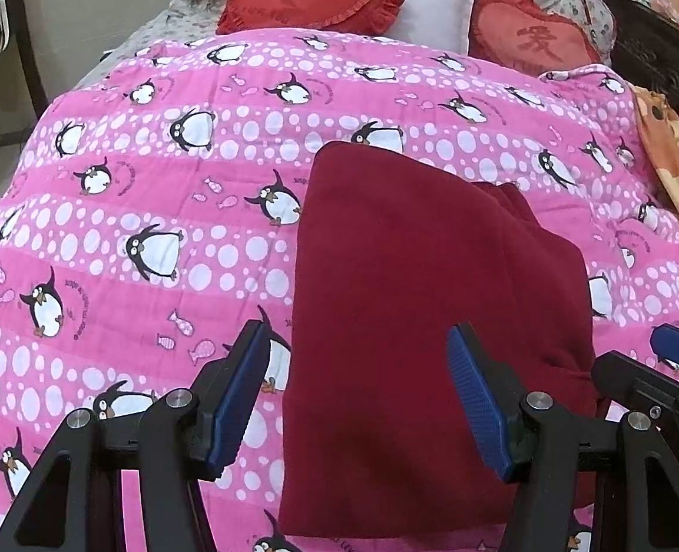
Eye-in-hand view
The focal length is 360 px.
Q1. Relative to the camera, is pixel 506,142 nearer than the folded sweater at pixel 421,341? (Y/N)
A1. N.

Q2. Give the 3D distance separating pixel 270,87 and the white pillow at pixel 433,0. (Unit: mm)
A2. 588mm.

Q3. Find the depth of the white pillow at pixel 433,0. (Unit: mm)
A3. 639mm.

